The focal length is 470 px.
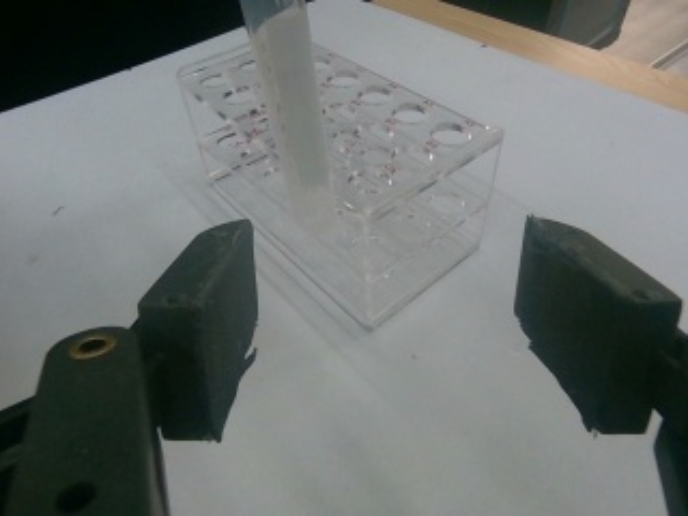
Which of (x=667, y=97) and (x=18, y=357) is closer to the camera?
(x=18, y=357)

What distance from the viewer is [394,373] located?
0.670 feet

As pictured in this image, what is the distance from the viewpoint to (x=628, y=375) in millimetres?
73

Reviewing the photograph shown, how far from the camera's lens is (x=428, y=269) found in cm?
23.8

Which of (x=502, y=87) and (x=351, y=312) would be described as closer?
(x=351, y=312)

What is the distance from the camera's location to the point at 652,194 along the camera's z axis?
0.271 metres

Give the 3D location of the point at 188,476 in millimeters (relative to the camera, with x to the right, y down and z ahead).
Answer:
(-60, 84, 180)

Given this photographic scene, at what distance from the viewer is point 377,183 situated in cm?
18.3

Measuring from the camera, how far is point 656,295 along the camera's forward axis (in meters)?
0.070

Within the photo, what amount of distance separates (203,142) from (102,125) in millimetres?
131

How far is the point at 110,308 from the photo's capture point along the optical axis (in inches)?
9.32

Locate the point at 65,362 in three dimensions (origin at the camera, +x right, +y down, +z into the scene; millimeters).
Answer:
(-40, 15, 68)

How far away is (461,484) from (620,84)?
0.379 m

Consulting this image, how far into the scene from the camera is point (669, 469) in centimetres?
6.7

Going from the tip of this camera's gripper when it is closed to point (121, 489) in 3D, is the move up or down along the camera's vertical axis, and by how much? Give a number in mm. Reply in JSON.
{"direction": "down", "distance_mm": 18}

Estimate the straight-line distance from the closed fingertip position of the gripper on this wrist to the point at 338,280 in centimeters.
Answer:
13.0

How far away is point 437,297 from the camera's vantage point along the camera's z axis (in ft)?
0.755

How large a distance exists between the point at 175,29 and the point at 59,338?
0.493m

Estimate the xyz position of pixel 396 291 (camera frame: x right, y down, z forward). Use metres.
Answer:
(0.026, 0.017, 0.231)

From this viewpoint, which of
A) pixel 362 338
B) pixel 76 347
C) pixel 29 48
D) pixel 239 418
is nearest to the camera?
pixel 76 347

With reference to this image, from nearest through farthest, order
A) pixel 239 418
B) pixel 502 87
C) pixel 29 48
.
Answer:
pixel 239 418
pixel 502 87
pixel 29 48

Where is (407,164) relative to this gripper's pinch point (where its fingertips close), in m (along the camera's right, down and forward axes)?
(0.014, -0.044, 0.077)

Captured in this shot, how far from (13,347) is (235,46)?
326 millimetres

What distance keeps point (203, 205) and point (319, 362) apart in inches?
5.25

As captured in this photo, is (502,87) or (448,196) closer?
(448,196)

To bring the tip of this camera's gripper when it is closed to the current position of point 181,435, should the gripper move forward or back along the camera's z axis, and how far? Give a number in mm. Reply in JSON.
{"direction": "back", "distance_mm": 35}

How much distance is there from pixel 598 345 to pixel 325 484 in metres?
0.131
